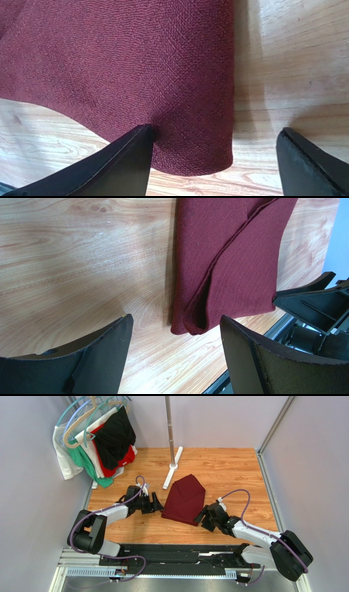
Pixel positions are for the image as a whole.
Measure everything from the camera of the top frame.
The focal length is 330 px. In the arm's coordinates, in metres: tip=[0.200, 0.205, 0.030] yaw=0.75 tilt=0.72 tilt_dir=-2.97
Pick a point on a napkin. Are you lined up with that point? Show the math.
Napkin: at (108, 11)
Going straight down, the gripper lands at: (226, 123)
Gap right in the picture ≈ -0.070 m
Gap up in the picture ≈ 0.044 m
Picture right, in the arm's axes = (cos(yaw), sin(yaw)) = (cos(0.75), sin(0.75)) = (0.732, 0.682)
Picture up, in the arm's axes = (-sin(yaw), cos(yaw)) = (-0.682, 0.732)
Move = gap right · picture right + gap up · picture up = -0.070 · (0.732, 0.682) + 0.044 · (-0.682, 0.732) = (-0.081, -0.016) m
Target = tip + move = (0.200, 0.205) + (-0.081, -0.016) = (0.119, 0.189) m
Distance to move = √((-0.081)² + (-0.016)²) = 0.083 m
Lined up (within 0.02 m)? 0.083 ≥ 0.02, so no
